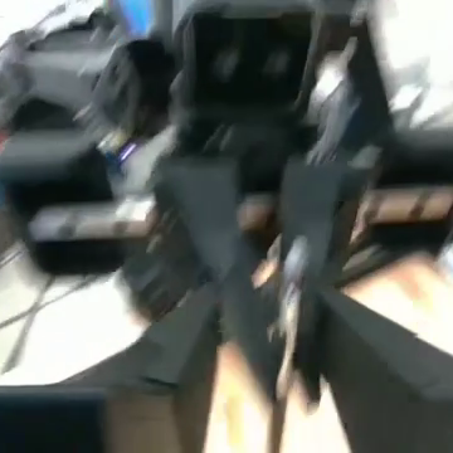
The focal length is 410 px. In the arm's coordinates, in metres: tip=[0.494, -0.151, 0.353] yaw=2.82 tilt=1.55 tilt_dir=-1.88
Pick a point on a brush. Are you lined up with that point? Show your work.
Brush: pixel (290, 283)
Going straight down, the gripper lands at: (284, 342)
Gap right in the picture ≈ 0.006 m
Gap up in the picture ≈ 0.018 m
Picture right, in the arm's axes = (cos(yaw), sin(yaw)) = (cos(2.82), sin(2.82)) = (-0.949, 0.316)
Picture up, in the arm's axes = (-sin(yaw), cos(yaw)) = (-0.316, -0.949)
Move = gap right × picture right + gap up × picture up = 0.006 × (-0.949, 0.316) + 0.018 × (-0.316, -0.949) = (-0.011, -0.015) m
Target = tip + move = (0.494, -0.151) + (-0.011, -0.015) = (0.483, -0.166) m
Distance to move = √((-0.011)² + (-0.015)²) = 0.019 m
Lined up (within 0.02 m)? 0.019 < 0.02, so yes
